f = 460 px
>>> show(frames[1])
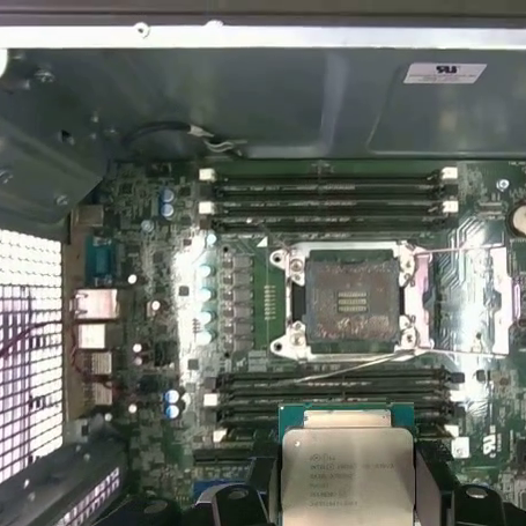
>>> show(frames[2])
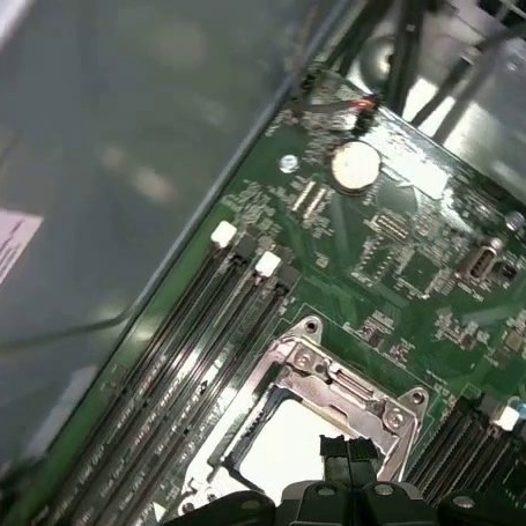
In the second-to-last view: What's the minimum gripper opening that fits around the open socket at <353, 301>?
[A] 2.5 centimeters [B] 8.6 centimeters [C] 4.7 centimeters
[B]
